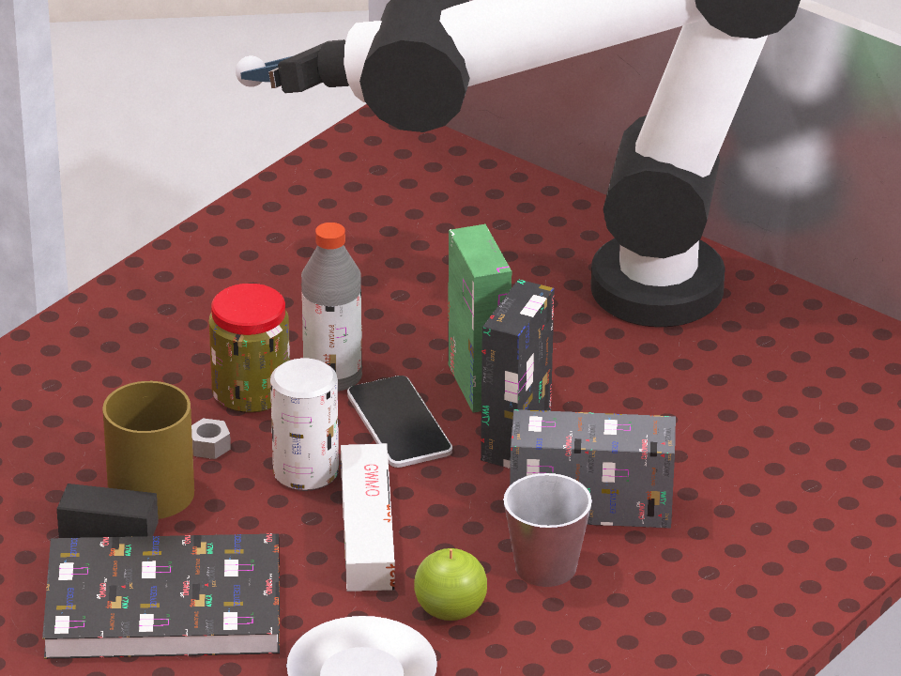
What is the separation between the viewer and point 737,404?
12.209ft

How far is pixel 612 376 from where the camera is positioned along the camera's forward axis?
3.759m

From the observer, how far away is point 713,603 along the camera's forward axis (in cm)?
345.8

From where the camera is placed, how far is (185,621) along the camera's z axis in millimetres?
3394

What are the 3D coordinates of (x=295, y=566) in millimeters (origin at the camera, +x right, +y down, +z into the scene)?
(-151, 223, 3501)

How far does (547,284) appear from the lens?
12.791 ft

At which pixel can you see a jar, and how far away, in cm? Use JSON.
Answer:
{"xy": [247, 345], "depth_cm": 364.8}

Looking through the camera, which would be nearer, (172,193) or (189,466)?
(189,466)

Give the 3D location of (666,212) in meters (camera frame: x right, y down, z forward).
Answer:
(0.226, -0.131, 3.758)

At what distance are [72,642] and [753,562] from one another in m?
0.667

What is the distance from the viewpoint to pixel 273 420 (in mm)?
3567

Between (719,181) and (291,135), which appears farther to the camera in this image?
(291,135)

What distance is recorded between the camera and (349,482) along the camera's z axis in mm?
3552

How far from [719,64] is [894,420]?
1.341 ft

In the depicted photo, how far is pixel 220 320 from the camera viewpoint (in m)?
3.649

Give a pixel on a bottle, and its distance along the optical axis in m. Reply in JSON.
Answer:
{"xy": [332, 306], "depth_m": 3.674}

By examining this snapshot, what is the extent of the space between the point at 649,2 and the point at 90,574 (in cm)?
80.5

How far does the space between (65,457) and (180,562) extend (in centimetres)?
23.9
